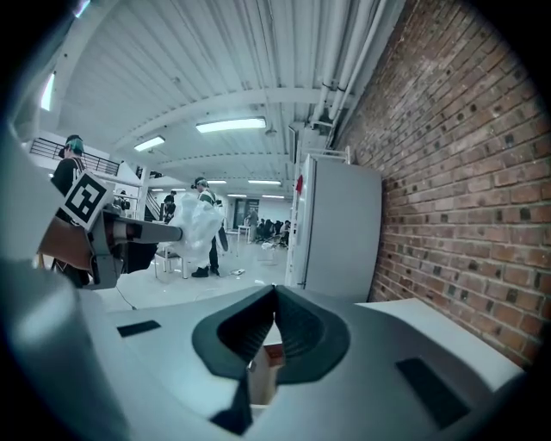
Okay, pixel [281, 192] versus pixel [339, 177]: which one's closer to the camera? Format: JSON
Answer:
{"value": "pixel [339, 177]"}
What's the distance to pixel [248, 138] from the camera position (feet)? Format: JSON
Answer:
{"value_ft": 8.9}
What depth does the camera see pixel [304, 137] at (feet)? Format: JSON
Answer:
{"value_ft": 6.7}
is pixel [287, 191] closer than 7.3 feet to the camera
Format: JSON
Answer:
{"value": false}
